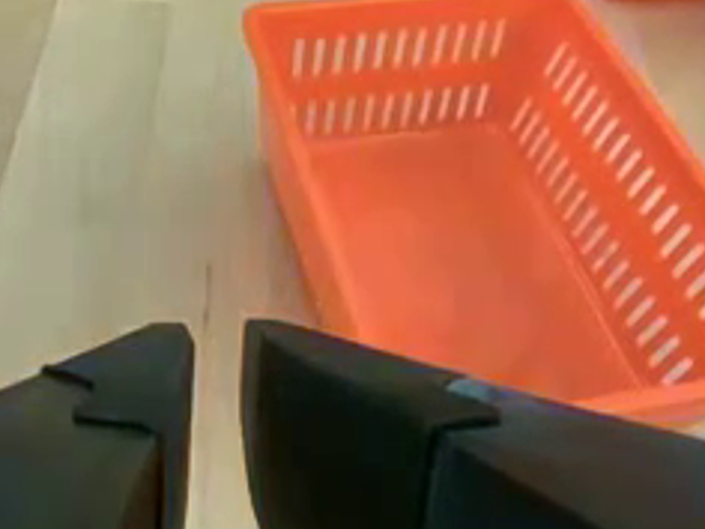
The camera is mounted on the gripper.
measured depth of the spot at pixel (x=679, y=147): 30.9 cm.
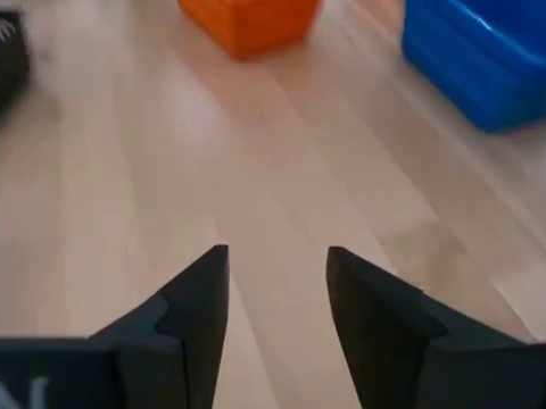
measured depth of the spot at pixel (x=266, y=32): 34.7 cm.
